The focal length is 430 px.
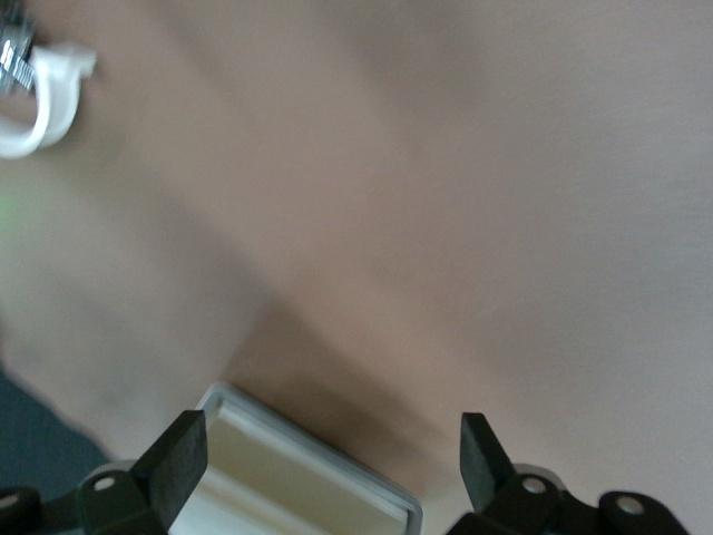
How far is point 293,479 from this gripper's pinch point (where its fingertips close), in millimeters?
345

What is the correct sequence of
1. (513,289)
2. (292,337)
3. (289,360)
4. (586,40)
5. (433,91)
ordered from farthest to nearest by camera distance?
(289,360)
(292,337)
(513,289)
(433,91)
(586,40)

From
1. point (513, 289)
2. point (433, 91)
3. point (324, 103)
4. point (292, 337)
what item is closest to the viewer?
point (433, 91)

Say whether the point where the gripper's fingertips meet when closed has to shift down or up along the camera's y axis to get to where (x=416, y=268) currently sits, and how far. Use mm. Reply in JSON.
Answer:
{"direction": "up", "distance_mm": 65}

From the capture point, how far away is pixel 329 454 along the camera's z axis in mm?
482

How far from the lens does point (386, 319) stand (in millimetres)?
334

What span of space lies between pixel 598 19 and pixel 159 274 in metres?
0.368

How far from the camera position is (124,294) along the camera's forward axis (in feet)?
1.407

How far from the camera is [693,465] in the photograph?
1.064 feet

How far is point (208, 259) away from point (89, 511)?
0.901 feet

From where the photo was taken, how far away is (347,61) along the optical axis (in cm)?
22.7

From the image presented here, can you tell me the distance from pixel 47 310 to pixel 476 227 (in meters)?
0.499

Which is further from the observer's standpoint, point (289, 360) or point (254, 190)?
point (289, 360)

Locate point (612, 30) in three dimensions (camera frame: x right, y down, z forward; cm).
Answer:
(10.9, -10.4, 18.4)

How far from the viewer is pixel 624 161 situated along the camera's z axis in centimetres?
21.3

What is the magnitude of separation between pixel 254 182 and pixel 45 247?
274 millimetres

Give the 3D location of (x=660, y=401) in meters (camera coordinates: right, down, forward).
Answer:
(0.208, 0.090, 0.297)

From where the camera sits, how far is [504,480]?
0.367 feet

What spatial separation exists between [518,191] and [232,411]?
370mm

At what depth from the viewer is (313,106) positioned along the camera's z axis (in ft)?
0.814

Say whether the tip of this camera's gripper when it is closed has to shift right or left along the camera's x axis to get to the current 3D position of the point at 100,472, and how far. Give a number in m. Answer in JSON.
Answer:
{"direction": "left", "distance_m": 0.058}

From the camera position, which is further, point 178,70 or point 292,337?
point 292,337

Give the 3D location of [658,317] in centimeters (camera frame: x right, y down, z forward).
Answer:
(18.1, 2.7, 25.8)

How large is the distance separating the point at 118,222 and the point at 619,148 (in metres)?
0.368

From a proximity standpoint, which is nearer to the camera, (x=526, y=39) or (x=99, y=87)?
(x=526, y=39)

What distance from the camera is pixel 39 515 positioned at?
3.99 inches

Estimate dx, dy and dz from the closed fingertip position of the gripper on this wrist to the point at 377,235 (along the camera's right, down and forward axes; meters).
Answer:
(0.022, -0.087, 0.124)
